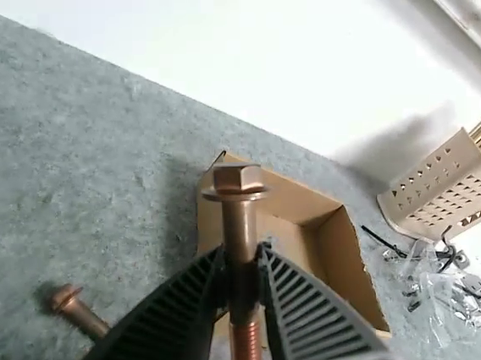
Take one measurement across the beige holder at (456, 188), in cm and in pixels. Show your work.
Physical size: about 12.3 cm
Opposite edges: (434, 150), (476, 222)
Size in the image = sqrt((476 - 434)^2 + (222 - 150)^2) = 83 px
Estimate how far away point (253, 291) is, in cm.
11.4
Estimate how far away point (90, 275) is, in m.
0.25
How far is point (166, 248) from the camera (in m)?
0.29
